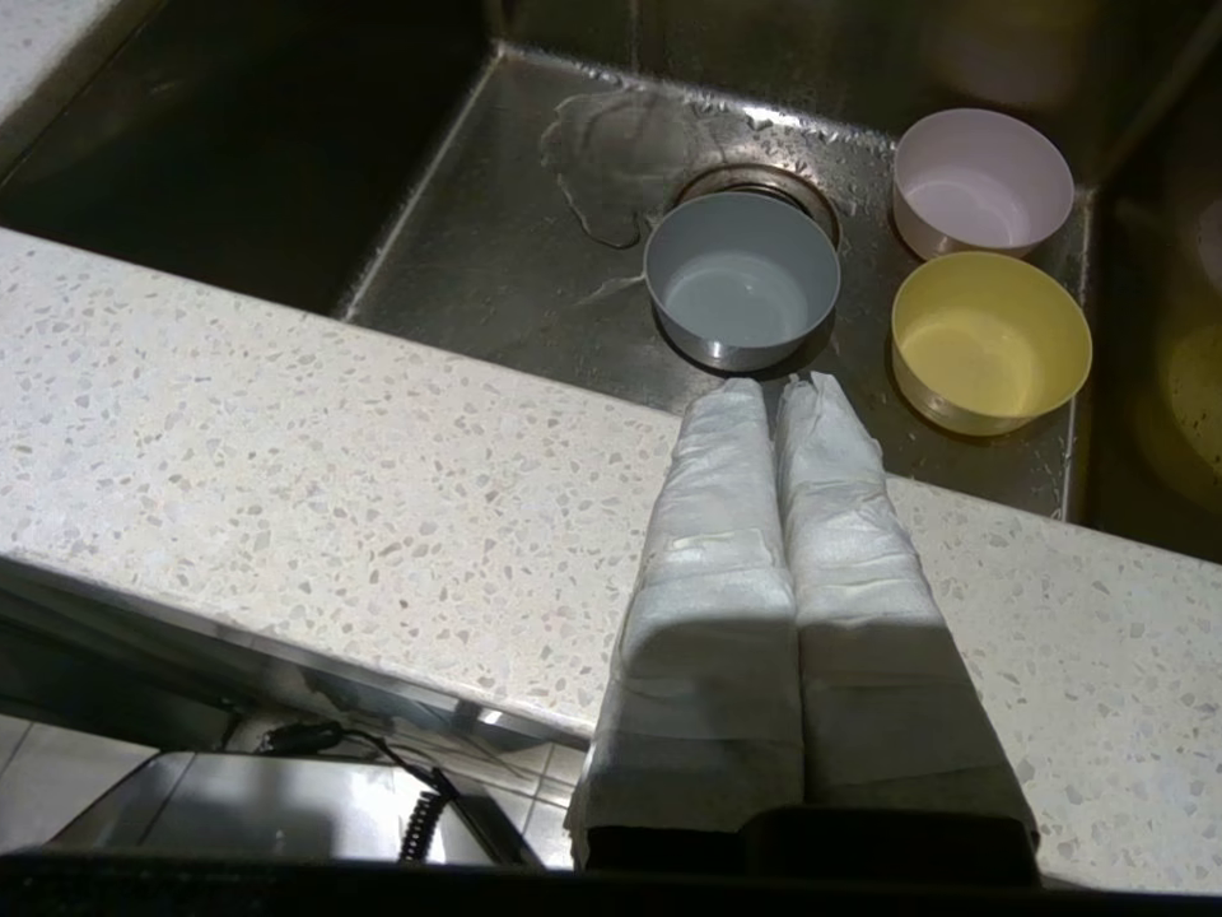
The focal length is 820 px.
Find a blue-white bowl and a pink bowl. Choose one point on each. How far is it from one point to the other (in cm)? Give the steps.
Blue-white bowl: at (742, 278), depth ≈ 46.8 cm
Pink bowl: at (983, 178), depth ≈ 47.9 cm
Offset across the image ≈ 15.4 cm
Depth offset = 47.9 - 46.8 = 1.1 cm
Straight-line distance = √(offset across the image² + depth offset²) = √(15.4² + 1.1²) = 15.4 cm
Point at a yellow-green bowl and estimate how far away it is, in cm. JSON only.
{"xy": [989, 338], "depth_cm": 43.1}
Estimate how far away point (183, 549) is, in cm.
22.1
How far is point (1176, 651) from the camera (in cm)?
21.9
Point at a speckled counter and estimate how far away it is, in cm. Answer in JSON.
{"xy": [251, 433], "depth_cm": 23.7}
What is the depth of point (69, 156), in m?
0.301
